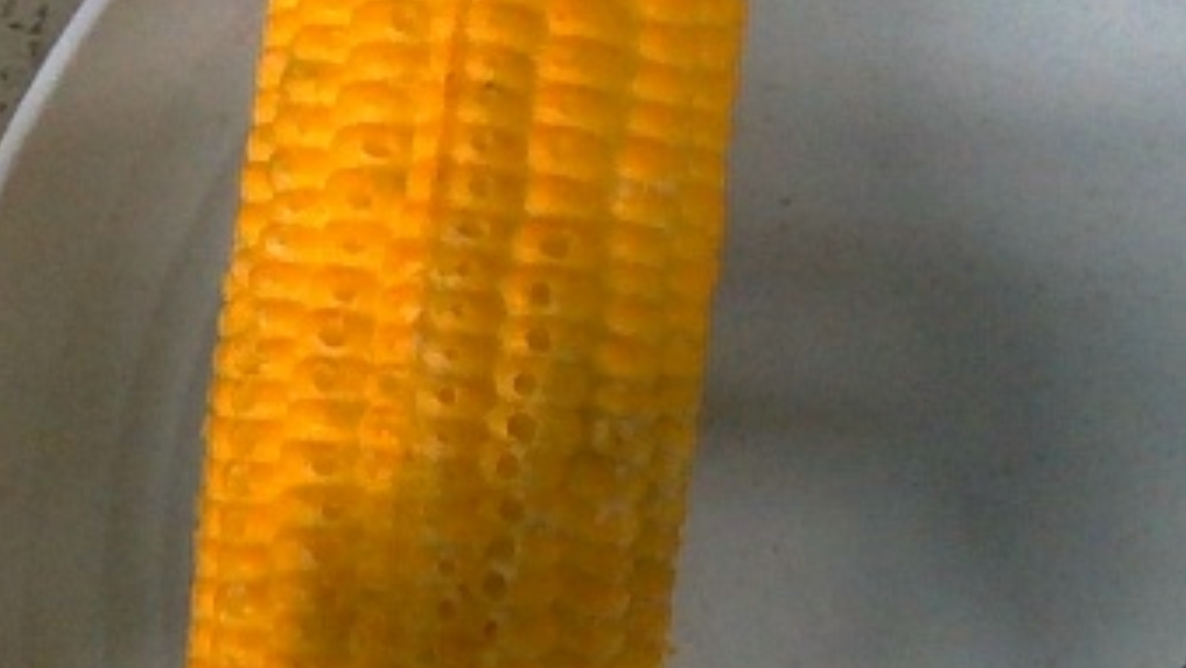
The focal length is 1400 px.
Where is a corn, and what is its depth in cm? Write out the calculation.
Location: (463, 306)
Edges: (207, 437), (682, 502)
Apparent span = sqrt((682 - 207)^2 + (502 - 437)^2) = 479 px
True span ≈ 4.5 cm
Distance from the camera = focal length * true span / apparent span = 1400 * 4.5 / 479 = 13.2 cm
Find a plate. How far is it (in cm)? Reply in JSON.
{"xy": [1149, 340], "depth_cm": 15.5}
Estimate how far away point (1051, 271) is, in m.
0.158
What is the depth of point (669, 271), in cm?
12.7
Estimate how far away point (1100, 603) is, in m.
0.152
